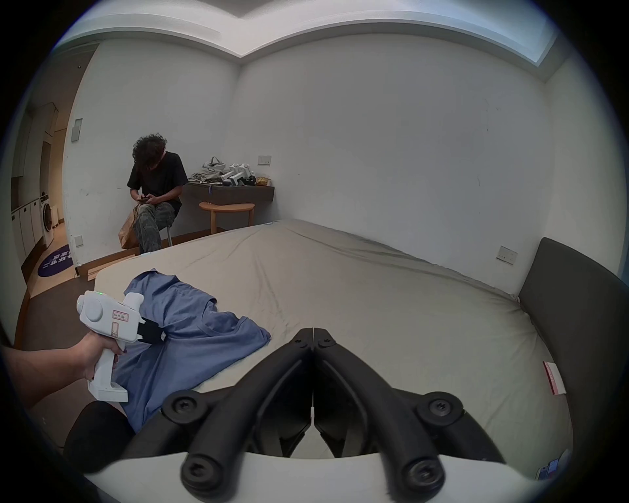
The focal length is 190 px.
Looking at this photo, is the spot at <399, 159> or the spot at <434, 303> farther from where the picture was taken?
spot at <399, 159>
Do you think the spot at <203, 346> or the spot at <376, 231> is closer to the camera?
spot at <203, 346>
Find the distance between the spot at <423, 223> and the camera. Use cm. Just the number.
111.6
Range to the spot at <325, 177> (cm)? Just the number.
139.1
